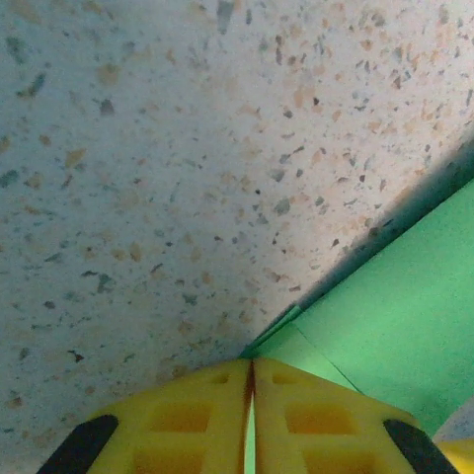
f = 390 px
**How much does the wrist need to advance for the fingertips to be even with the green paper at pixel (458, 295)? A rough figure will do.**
1 in.

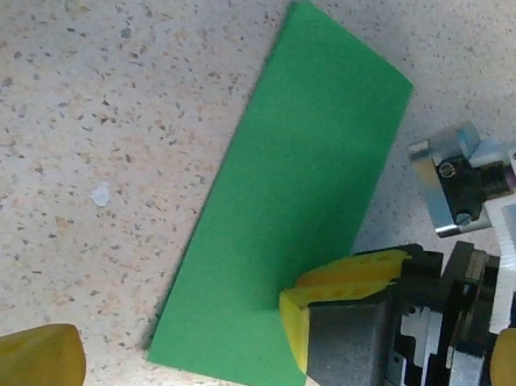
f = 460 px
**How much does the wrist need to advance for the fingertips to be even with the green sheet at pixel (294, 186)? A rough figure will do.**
6 in.

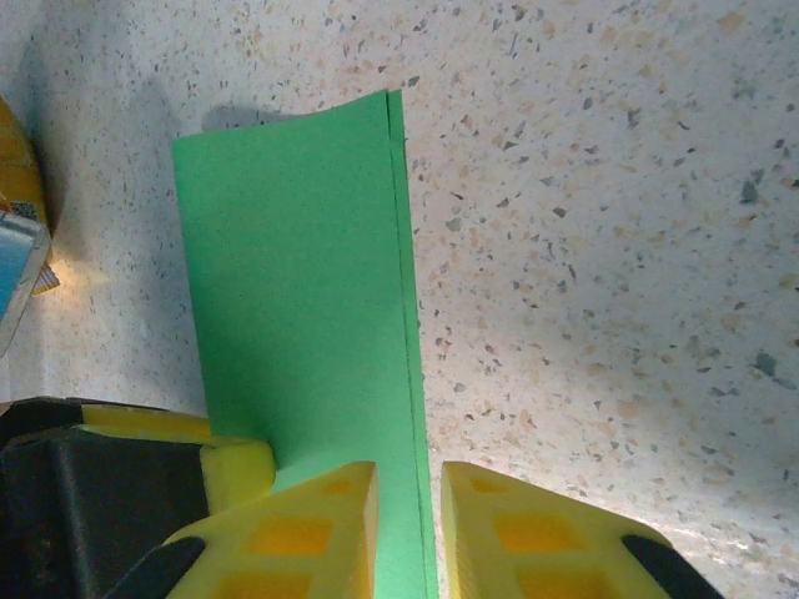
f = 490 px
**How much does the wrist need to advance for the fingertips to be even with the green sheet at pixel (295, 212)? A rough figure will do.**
3 in.

